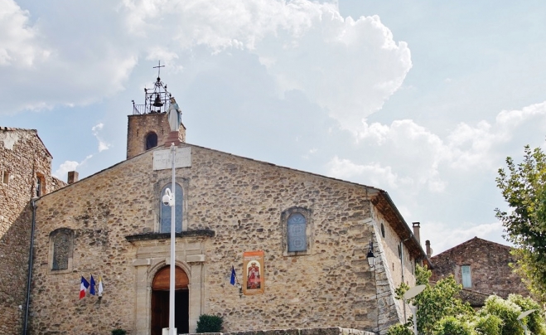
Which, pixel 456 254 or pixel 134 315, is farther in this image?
pixel 456 254

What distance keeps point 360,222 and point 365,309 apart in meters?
2.82

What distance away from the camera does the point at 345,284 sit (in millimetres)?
21695

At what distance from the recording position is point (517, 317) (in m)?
27.1

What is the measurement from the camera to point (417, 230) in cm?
4385

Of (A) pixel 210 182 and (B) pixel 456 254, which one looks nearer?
(A) pixel 210 182

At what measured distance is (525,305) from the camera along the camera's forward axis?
94.8ft

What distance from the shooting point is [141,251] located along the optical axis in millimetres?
23946

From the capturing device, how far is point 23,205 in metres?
24.9

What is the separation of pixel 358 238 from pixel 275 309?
363 centimetres

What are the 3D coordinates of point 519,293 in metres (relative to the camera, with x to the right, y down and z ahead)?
(14.78, 7.52, 40.08)

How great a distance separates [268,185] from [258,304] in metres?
4.13

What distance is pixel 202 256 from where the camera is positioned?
76.5 ft

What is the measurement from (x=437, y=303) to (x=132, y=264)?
35.5ft

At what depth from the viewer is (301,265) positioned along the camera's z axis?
73.3ft

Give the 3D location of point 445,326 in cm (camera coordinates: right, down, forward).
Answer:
(577, 532, 2242)

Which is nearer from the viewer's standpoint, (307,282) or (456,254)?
(307,282)

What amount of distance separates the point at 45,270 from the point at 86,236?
196 cm

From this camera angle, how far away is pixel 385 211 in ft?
79.6

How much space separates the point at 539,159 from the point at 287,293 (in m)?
9.21

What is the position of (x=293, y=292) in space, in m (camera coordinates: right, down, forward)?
(0.69, 4.13, 22.18)
